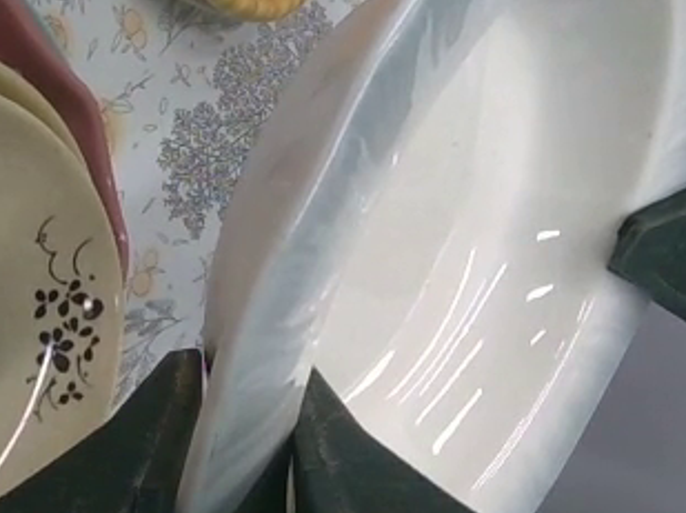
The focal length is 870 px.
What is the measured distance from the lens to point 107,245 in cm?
26.7

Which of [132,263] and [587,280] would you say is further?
[132,263]

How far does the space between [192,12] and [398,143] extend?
11.27 inches

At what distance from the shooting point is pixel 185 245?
1.253ft

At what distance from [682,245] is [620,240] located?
1.7cm

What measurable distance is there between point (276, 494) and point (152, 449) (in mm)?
26

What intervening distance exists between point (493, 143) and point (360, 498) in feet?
0.425

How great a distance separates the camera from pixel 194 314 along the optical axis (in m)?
0.394

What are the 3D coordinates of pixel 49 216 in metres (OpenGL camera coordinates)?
(-0.087, 0.012, -0.252)

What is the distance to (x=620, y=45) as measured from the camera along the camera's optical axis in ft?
0.607

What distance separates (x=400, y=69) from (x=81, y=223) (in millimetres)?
178

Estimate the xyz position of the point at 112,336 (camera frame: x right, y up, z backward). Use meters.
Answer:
(-0.075, -0.026, -0.275)

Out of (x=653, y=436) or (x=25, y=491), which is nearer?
(x=25, y=491)

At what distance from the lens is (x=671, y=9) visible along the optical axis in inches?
6.98

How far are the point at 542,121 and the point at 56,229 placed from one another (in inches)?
5.65

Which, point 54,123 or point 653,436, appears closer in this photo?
point 54,123

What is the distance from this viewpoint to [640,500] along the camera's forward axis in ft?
2.476

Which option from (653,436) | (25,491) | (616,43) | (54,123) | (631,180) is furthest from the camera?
(653,436)

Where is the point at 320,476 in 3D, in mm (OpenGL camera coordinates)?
(-2, -23, -91)

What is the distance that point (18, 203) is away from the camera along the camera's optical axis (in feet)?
0.799

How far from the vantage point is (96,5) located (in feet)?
1.060

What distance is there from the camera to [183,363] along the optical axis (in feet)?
0.441

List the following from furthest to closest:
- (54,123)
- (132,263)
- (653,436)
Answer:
(653,436)
(132,263)
(54,123)
